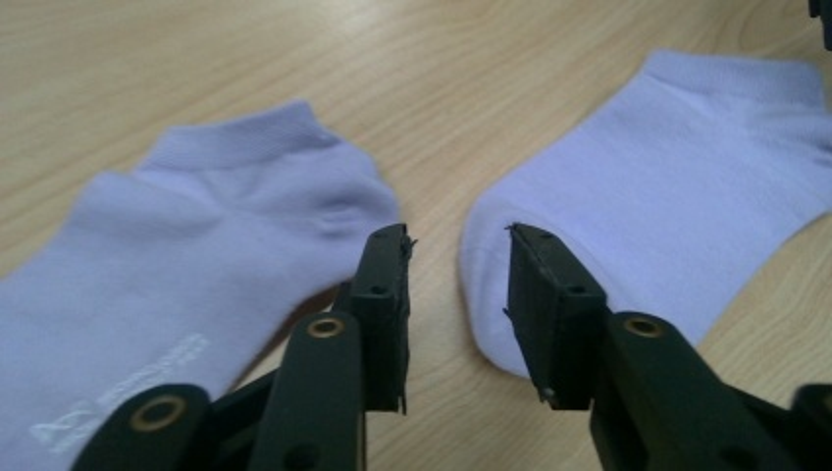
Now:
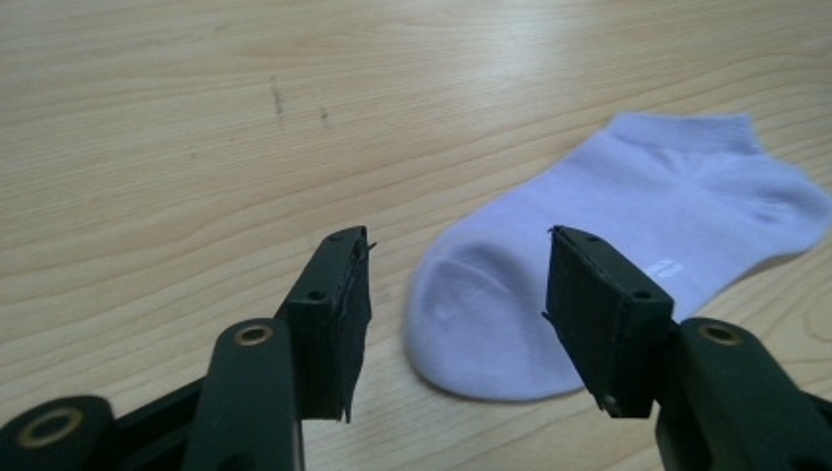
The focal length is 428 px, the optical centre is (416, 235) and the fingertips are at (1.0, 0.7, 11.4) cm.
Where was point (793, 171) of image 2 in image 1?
[360, 164]
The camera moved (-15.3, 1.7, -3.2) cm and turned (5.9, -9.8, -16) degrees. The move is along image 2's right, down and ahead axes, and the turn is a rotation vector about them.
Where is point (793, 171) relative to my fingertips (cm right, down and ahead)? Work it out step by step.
Match in image 1: (360, 164)
Lens distortion: small
Without the rotation = (360, 164) rotated by (-5.9, 9.8, 16) degrees = (448, 206)
Disparity in x = 448 − 793 = -345 px
Pixels from centre = 448 − 416 = 32 px
Depth = (focal length × move right − pixels from centre × move ahead) ÷ disparity = (428 × (-15.3) − 32 × (-3.2)) ÷ (-345) = (-6548.4 − (-102.4)) ÷ (-345) = -6446 ÷ (-345) = 18.7 cm
Right of the camera ≈ 16.7 cm
Down from the camera ≈ -2.8 cm
From the fingertips = (right, down, depth) − fingertips = (16.7, -2.8, 18.7) − (1.0, 0.7, 11.4) = (15.7, -3.5, 7.3) cm
Is that point where the fingertips would close? no
